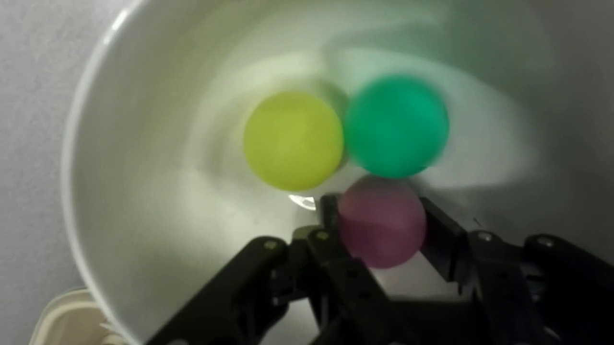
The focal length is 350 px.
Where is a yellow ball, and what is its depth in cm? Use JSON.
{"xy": [293, 135], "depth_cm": 13.8}
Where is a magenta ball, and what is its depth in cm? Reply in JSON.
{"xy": [382, 216], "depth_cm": 14.3}
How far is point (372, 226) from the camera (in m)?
0.142
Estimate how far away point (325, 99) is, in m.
0.148
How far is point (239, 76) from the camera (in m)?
0.138
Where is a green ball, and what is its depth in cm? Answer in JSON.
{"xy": [397, 126], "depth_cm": 13.2}
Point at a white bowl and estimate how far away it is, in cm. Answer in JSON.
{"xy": [169, 204], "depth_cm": 13.7}
